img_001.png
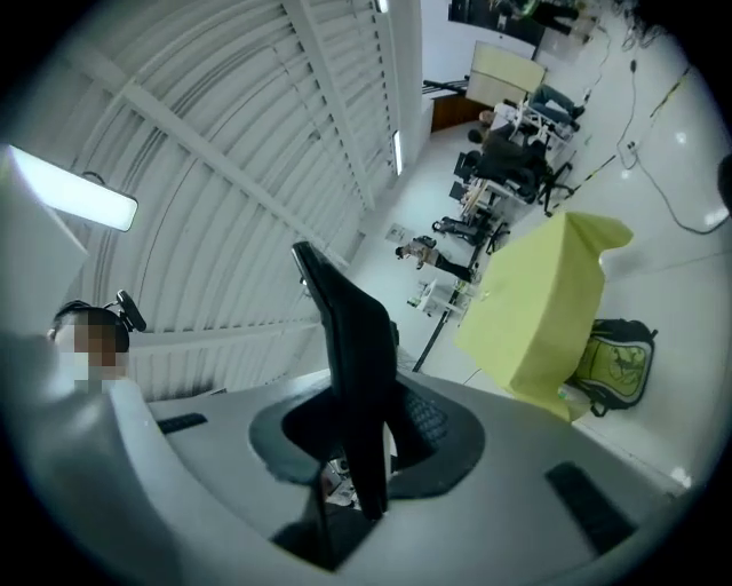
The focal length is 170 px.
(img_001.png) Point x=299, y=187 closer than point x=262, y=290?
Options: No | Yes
Yes
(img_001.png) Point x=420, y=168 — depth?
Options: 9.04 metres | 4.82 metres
4.82 metres
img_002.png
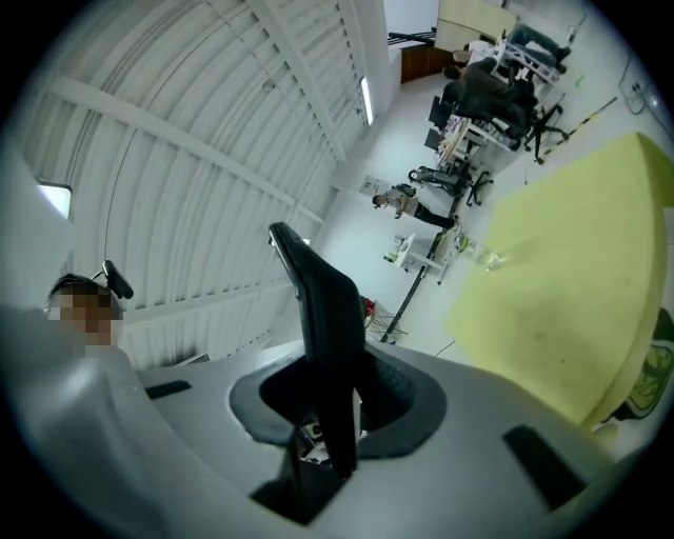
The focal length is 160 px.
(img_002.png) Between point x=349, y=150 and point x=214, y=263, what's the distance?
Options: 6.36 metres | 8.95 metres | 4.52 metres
4.52 metres
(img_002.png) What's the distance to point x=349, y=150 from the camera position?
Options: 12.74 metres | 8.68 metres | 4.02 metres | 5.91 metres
4.02 metres
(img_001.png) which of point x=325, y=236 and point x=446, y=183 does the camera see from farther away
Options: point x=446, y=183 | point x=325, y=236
point x=446, y=183
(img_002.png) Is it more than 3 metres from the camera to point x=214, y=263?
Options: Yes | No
No
